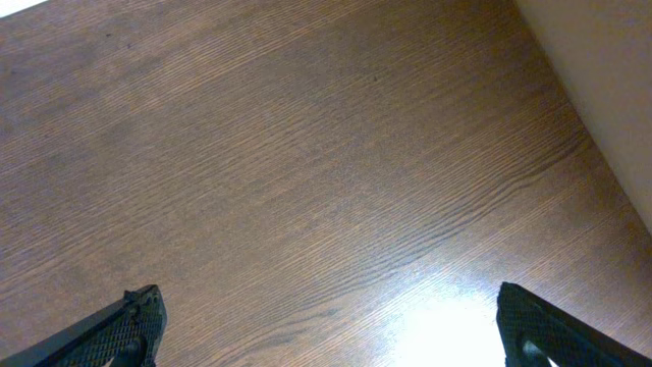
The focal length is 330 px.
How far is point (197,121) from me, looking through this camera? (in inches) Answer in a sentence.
In this image, the depth of point (197,121) is roughly 13.7 in.
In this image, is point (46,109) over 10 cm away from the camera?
yes
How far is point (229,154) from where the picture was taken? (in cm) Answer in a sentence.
The distance from the camera to point (229,154) is 34.7 cm.
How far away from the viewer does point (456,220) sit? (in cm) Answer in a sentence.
The z-distance from the camera to point (456,220) is 36.6 cm.
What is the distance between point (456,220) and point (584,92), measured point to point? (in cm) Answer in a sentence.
The straight-line distance between point (456,220) and point (584,92) is 22.0 cm.
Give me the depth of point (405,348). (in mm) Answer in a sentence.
Point (405,348) has a depth from the camera of 341 mm.
